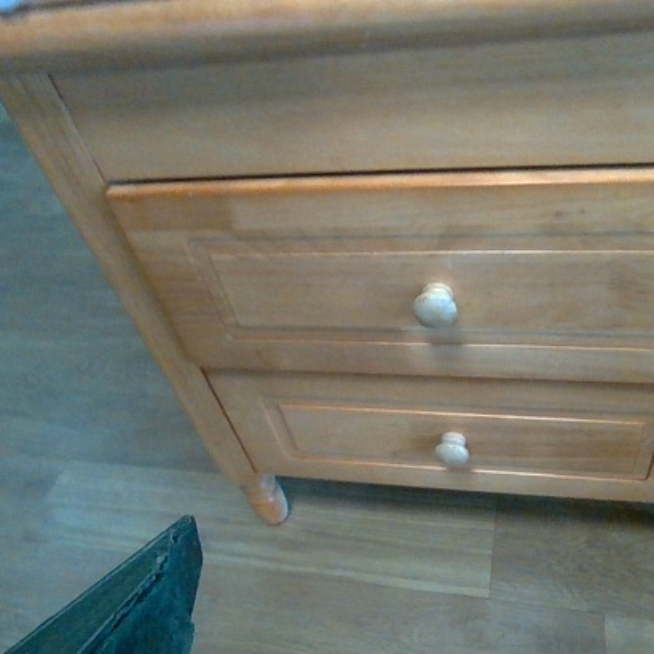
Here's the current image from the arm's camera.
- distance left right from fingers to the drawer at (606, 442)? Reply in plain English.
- It's 0.145 meters to the right.
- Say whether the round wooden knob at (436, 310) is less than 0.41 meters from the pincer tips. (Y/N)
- Y
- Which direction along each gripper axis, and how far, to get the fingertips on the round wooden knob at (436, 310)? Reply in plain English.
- Go 0.014 meters to the right, 0.072 meters down and 0.260 meters forward.
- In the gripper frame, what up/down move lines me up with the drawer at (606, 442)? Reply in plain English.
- In the gripper's frame, the vertical correction needed to align with the drawer at (606, 442) is 0.196 meters down.
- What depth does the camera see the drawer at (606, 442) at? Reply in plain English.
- Estimated at 0.465 meters.
